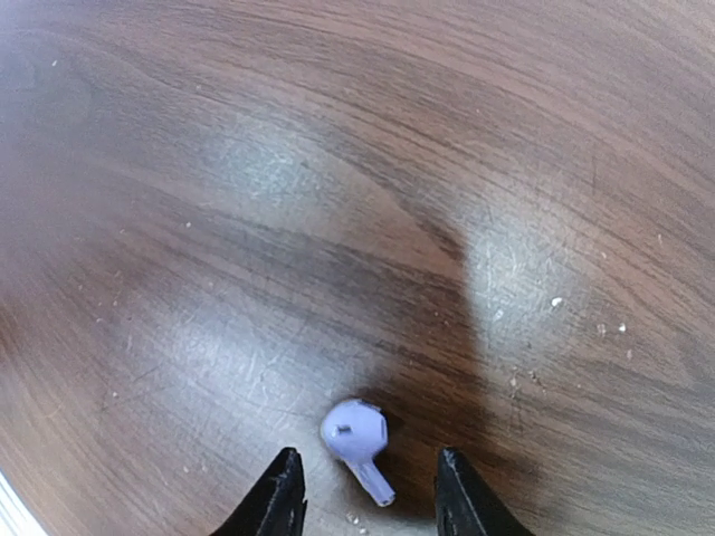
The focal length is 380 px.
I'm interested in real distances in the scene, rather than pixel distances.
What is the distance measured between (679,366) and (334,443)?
0.10 meters

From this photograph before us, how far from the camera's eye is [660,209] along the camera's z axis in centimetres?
8.6

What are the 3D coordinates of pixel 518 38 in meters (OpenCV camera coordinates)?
(0.049, -0.071, 0.097)

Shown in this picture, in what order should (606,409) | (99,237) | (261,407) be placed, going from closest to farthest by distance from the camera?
(606,409), (261,407), (99,237)

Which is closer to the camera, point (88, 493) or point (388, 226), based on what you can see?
point (388, 226)

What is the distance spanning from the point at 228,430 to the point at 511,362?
9.2 centimetres

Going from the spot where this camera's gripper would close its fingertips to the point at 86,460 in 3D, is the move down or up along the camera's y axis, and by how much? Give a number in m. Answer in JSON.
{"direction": "down", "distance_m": 0.040}

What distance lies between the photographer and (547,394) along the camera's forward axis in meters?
0.09

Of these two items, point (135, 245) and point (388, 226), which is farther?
point (135, 245)

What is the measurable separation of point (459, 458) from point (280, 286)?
0.226 ft

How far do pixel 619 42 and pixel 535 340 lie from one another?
10.0cm

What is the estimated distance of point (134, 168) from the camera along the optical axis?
0.13 m

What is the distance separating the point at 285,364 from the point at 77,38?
0.22m

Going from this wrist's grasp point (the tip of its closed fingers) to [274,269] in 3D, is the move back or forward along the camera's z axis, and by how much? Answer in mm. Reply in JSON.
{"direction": "forward", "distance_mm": 19}

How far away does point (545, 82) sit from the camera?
95 mm

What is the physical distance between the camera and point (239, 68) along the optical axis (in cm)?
11.8

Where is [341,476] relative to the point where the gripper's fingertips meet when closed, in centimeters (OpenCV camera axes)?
(-0.8, 1.0, 1.2)

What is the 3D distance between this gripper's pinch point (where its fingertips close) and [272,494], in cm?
3.2

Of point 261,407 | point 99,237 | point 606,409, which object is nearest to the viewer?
point 606,409

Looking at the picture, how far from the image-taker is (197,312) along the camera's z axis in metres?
0.12

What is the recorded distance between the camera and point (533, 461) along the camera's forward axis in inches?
3.60

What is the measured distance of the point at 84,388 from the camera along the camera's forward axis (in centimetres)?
13.2

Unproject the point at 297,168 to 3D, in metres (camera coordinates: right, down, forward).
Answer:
(-0.020, -0.029, 0.111)

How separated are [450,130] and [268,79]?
63mm

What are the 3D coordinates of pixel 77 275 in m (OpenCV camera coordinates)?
(-0.125, 0.004, 0.134)

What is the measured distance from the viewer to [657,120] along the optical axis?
0.09 m

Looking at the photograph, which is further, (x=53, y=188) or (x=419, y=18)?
(x=53, y=188)
